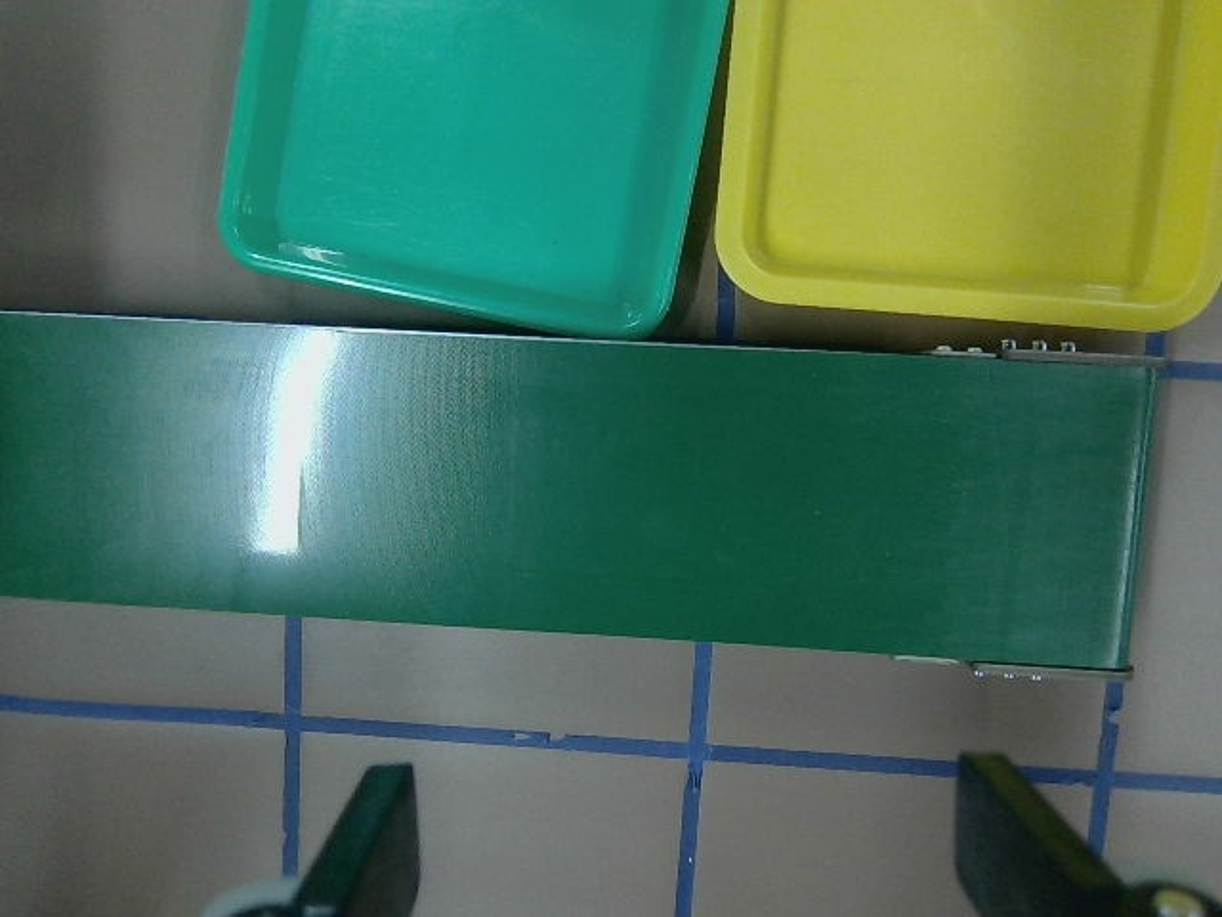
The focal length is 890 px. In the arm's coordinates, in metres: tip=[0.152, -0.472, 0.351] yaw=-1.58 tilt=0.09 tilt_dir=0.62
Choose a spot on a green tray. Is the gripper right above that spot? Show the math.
Green tray: pixel (478, 157)
Where the gripper would land: (672, 553)
Gap right in the image: about -0.105 m
Gap up in the image: about 0.216 m
Image right, in the arm's axes = (cos(yaw), sin(yaw)) = (cos(-1.58), sin(-1.58)) = (-0.009, -1.000)
Image up, in the arm's axes = (-sin(yaw), cos(yaw)) = (1.000, -0.009)
Move = gap right * image right + gap up * image up = -0.105 * (-0.009, -1.000) + 0.216 * (1.000, -0.009) = (0.217, 0.103) m
Goal = tip + move = (0.152, -0.472) + (0.217, 0.103) = (0.369, -0.369) m
Length of the move = sqrt(0.217^2 + 0.103^2) = 0.240 m
Lined up (within 0.02 m)? 0.240 >= 0.02, so no
